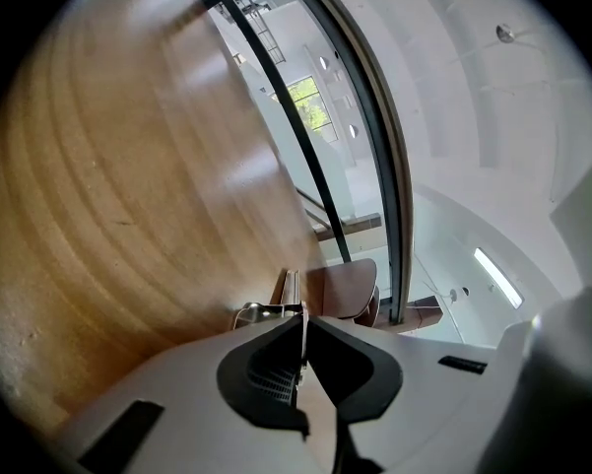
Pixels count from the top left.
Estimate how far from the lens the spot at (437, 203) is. Roughly 159 cm.
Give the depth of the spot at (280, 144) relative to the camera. Roughly 168 cm.
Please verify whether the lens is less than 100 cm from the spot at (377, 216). Nope.
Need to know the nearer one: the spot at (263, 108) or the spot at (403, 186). The spot at (403, 186).
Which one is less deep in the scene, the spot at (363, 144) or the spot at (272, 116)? The spot at (272, 116).
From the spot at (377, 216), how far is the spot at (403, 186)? Roughly 169 cm.
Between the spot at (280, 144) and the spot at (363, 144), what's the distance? Roughly 511 cm.
